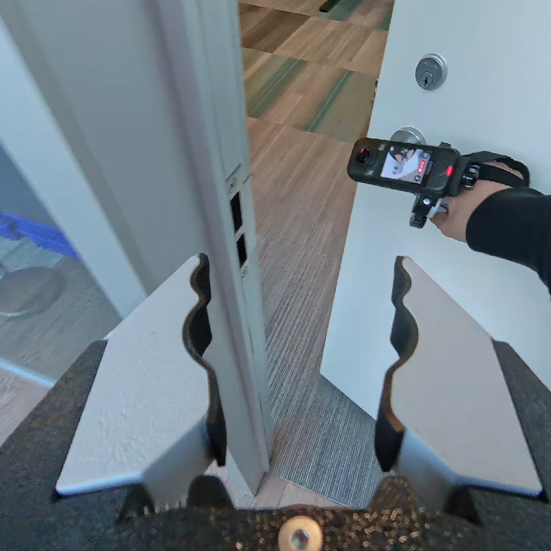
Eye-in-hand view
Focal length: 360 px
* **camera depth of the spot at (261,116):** 230.4 cm
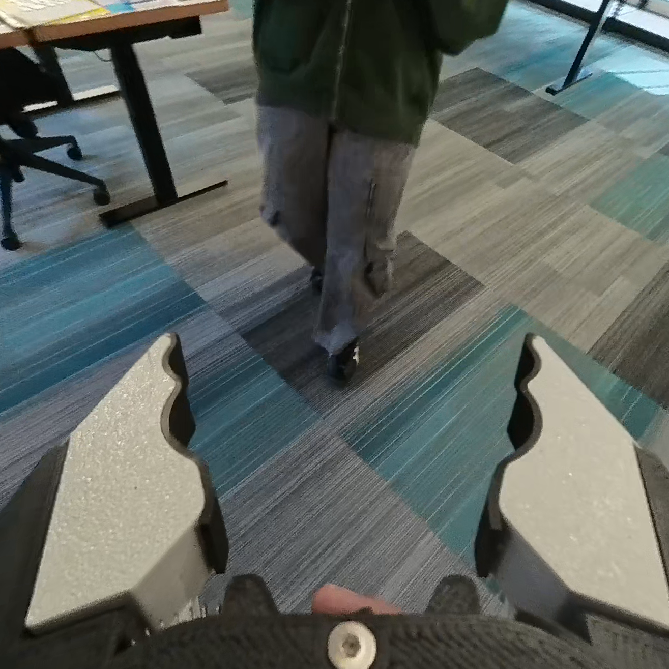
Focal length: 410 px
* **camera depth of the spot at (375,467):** 117.7 cm
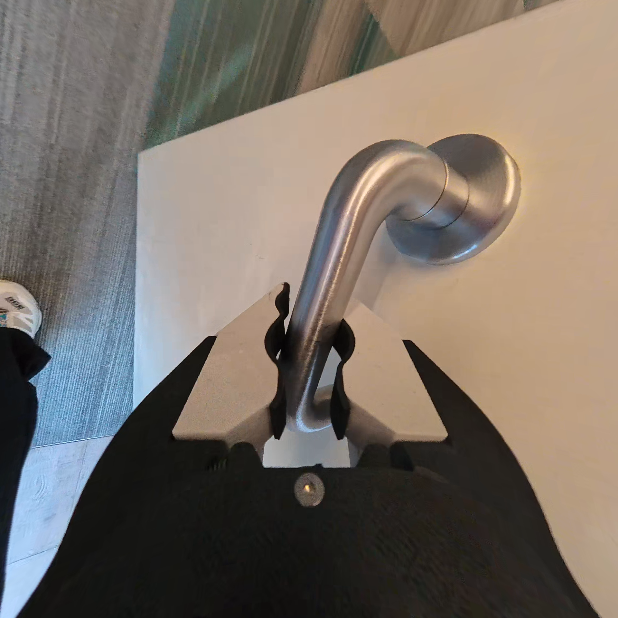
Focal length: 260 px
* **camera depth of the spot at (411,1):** 108.9 cm
